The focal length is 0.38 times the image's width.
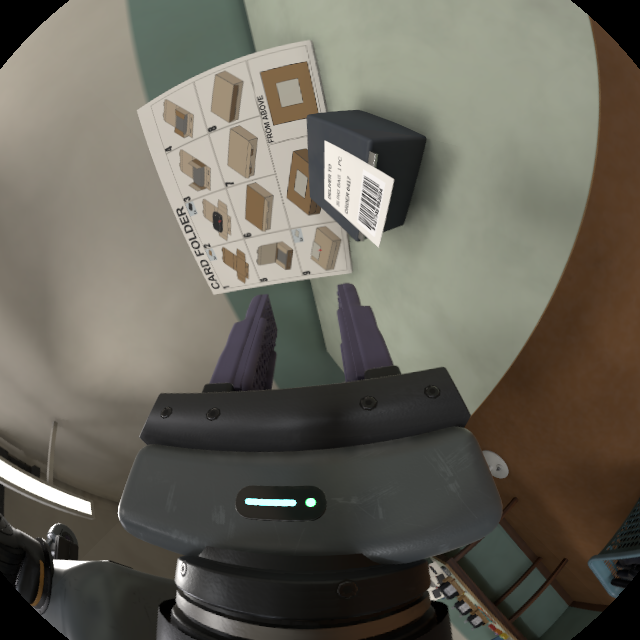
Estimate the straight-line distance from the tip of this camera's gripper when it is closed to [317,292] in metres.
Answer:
0.595

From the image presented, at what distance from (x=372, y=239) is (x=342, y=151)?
0.092m

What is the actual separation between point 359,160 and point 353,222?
0.235 feet

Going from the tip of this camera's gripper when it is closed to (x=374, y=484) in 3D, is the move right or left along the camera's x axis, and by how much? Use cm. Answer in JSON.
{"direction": "right", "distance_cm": 2.0}

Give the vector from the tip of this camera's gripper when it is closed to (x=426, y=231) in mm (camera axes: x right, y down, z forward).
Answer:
(130, -93, 96)

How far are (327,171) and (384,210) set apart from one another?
0.298ft

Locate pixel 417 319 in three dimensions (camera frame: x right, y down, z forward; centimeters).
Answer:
(14.6, -0.1, 34.7)

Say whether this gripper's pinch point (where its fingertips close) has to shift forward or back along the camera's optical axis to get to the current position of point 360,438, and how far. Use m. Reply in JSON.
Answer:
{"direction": "back", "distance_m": 0.102}

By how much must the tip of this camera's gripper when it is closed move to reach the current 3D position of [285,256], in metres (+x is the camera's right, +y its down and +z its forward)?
(-0.055, -0.110, 0.287)

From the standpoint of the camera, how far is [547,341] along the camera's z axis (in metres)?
0.753

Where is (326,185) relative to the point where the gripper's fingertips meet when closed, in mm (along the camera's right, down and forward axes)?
(16, -144, 95)

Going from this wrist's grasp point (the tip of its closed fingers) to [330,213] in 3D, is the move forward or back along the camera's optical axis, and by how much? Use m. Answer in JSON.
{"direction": "forward", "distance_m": 0.123}

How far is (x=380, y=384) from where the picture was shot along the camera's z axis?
0.212 ft

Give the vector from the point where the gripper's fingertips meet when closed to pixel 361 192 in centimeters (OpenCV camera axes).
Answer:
(4.7, -11.0, 4.9)

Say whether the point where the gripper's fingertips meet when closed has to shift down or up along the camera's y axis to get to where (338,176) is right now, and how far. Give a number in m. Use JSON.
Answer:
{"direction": "up", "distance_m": 0.138}

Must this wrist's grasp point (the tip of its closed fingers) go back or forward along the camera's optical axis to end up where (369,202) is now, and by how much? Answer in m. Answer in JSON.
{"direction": "forward", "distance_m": 0.047}

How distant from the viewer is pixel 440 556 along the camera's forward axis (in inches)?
46.45

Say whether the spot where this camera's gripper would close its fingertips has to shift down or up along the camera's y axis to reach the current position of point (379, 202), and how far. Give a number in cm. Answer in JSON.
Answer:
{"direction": "up", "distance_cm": 9.3}

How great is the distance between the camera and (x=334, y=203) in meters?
0.254

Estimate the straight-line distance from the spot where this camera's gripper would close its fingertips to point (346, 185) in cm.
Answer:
14.4
